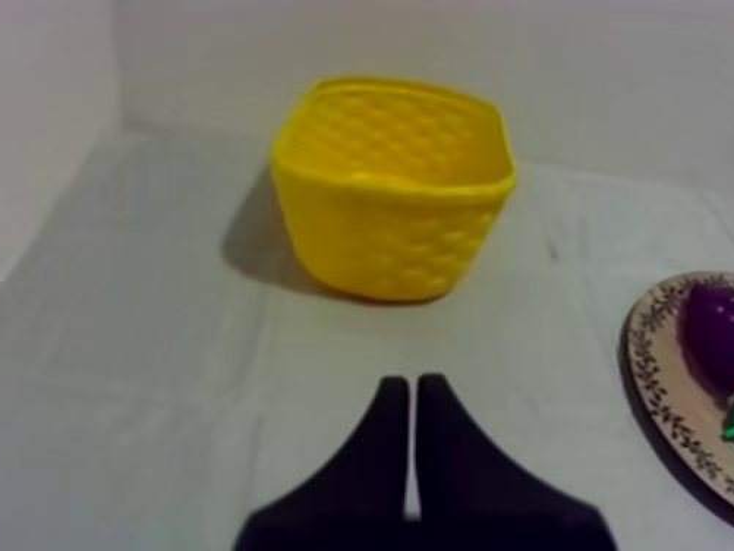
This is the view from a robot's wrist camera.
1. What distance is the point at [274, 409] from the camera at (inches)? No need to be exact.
15 in
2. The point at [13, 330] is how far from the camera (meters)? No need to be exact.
0.40 m
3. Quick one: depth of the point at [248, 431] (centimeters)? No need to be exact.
36 cm
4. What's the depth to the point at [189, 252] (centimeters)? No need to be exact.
50 cm
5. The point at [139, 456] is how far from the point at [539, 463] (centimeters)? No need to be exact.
26 cm
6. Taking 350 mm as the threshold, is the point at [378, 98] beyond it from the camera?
Yes
